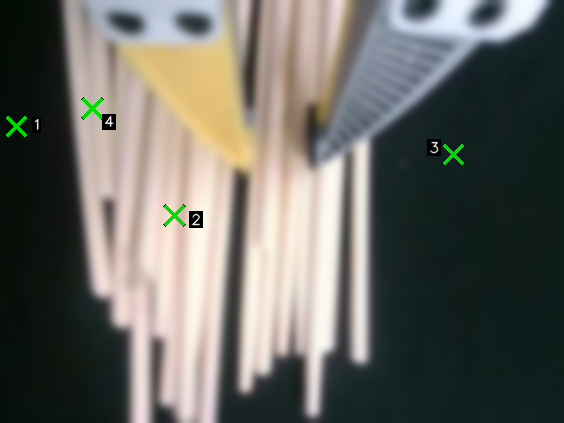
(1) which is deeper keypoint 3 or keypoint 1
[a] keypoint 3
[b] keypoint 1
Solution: a
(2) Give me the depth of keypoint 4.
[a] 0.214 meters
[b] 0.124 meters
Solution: b
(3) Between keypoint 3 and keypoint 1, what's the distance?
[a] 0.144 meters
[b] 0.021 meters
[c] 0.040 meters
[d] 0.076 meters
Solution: a
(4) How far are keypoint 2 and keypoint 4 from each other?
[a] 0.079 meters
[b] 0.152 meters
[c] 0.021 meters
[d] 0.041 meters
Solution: d
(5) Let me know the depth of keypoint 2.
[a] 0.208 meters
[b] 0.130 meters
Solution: b
